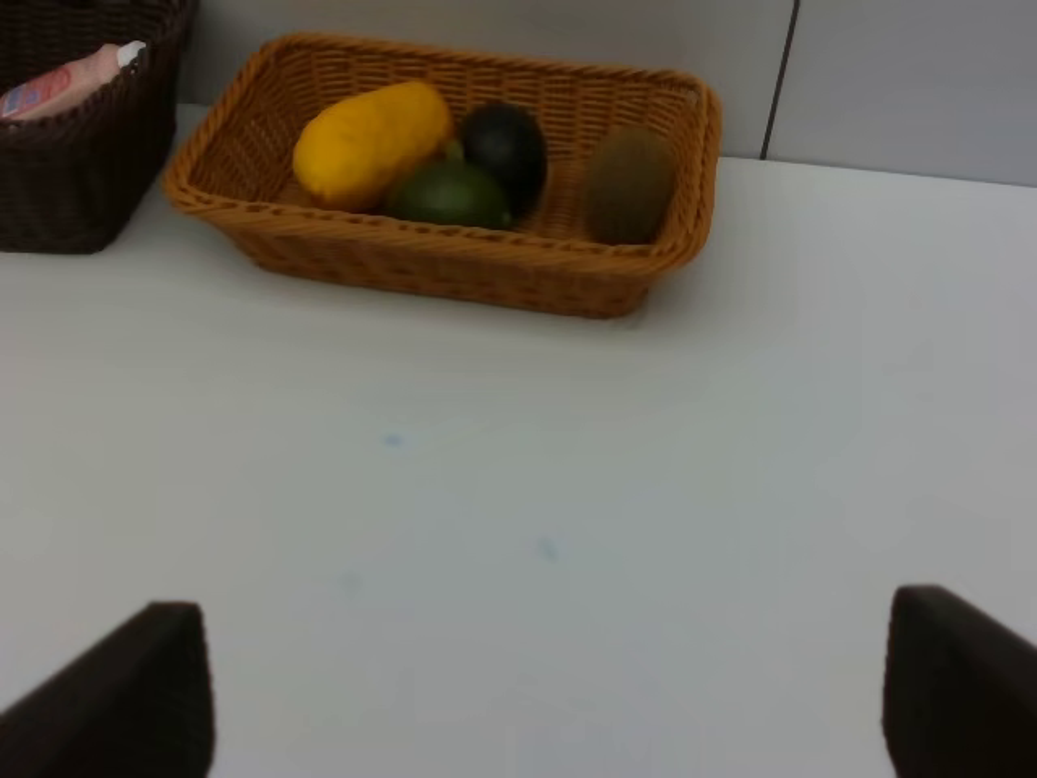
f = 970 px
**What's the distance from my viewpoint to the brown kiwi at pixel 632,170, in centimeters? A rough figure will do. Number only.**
56

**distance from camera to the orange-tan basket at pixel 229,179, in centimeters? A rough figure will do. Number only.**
58

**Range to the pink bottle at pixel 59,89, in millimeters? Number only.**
608

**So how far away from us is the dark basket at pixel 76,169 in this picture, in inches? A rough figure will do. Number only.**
21

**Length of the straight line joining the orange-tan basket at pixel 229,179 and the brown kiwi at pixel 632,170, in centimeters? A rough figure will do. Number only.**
24

